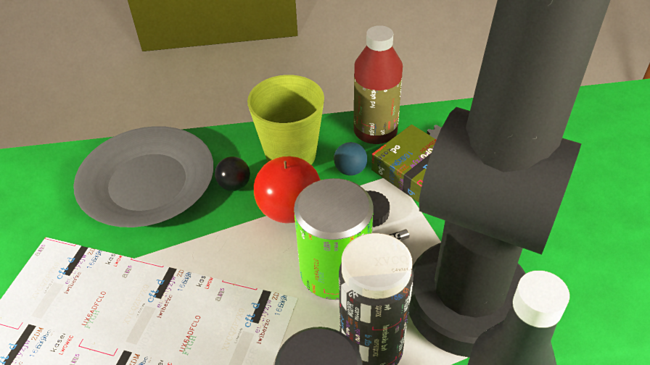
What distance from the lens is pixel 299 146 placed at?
0.735 metres

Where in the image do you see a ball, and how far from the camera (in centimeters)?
[232, 174], 72.9 centimeters

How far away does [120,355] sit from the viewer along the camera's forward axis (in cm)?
61.8

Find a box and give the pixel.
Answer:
(405, 160)

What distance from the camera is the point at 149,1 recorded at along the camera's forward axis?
2.312m

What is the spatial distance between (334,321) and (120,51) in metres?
2.100

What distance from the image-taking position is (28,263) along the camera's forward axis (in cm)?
69.4

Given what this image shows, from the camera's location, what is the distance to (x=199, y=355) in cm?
61.6

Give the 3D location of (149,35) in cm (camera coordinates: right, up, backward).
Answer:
(-66.1, 55.4, -241.6)

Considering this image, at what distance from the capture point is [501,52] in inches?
16.84

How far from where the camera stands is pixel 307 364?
47.6cm

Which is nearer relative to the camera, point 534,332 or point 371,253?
point 534,332

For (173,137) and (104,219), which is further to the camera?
(173,137)

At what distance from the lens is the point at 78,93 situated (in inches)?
90.77

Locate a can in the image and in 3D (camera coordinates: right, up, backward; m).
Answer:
(328,230), at (0.004, -0.043, -0.575)

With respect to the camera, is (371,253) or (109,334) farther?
(109,334)

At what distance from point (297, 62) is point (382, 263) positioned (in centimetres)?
196.7

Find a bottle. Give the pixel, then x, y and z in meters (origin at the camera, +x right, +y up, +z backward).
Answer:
[377, 87], at (0.061, 0.109, -0.738)

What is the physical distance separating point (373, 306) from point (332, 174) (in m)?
0.291

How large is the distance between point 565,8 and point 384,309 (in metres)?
0.257

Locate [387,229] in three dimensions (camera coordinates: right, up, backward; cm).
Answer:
(7.0, -5.2, -71.4)
